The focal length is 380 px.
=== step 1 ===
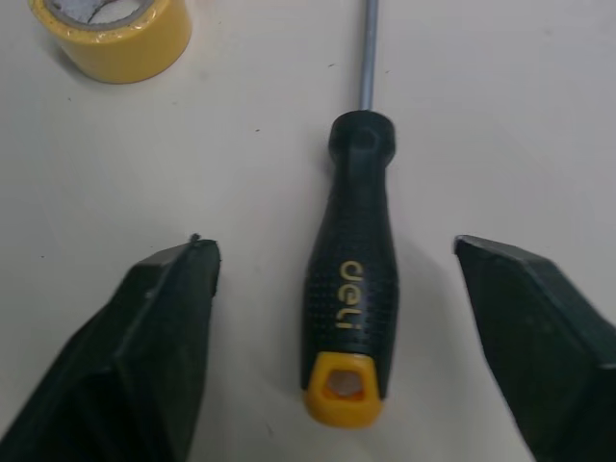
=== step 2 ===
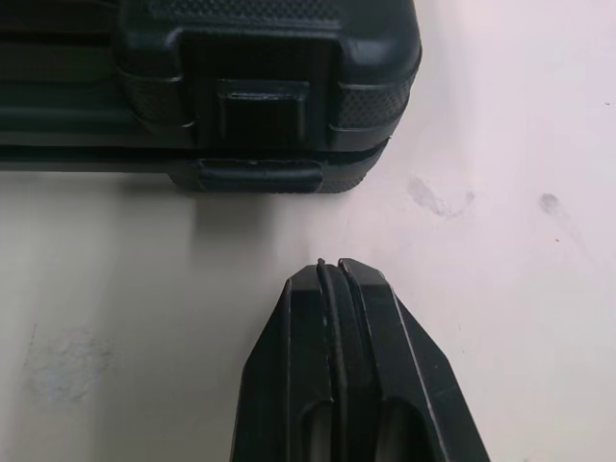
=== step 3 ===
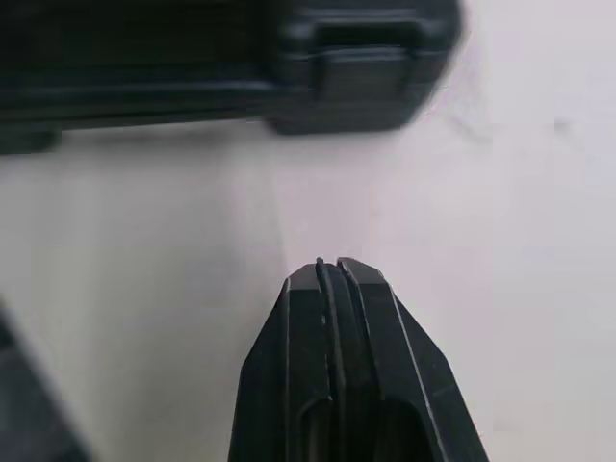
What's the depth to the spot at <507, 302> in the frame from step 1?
7.3cm
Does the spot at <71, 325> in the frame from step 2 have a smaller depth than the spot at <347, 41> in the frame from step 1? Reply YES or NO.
YES
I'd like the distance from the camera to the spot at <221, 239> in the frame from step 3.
14.9cm
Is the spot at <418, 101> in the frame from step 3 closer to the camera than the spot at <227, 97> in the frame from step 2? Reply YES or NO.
NO
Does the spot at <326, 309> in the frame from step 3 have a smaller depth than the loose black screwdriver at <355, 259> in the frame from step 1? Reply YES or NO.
YES
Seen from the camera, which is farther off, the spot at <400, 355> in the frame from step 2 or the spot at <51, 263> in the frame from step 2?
the spot at <51, 263> in the frame from step 2
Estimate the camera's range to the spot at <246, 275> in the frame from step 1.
11.0cm
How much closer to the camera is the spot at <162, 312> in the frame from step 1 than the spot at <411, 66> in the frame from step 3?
6.9cm
